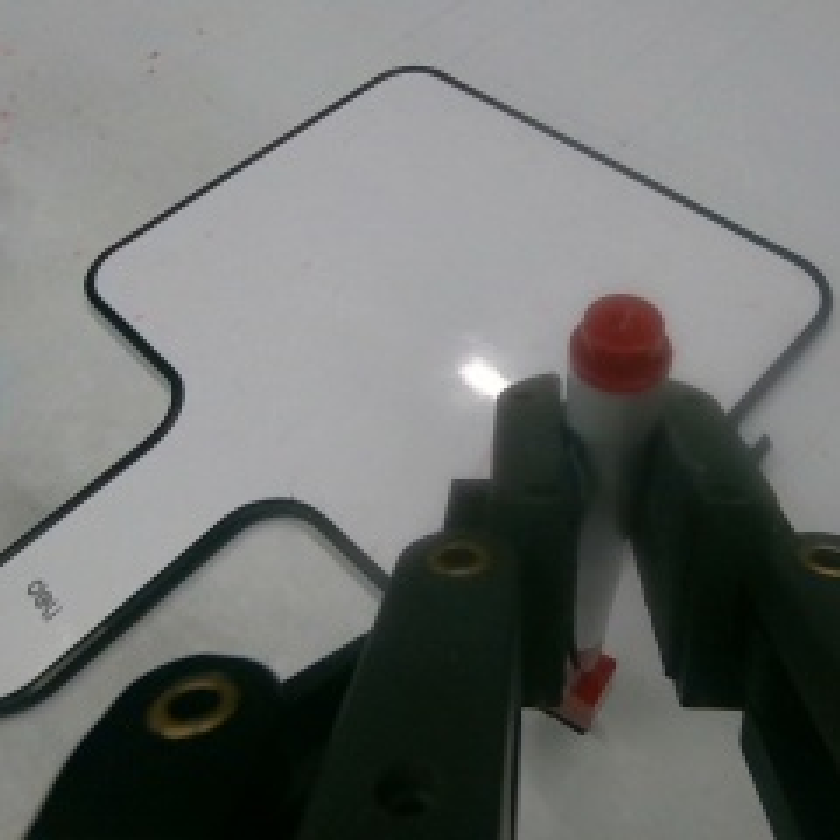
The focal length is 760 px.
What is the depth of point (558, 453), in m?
0.087
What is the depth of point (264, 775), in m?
0.055
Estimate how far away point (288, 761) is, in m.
0.061
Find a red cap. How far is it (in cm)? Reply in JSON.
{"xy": [617, 351], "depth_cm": 8.5}
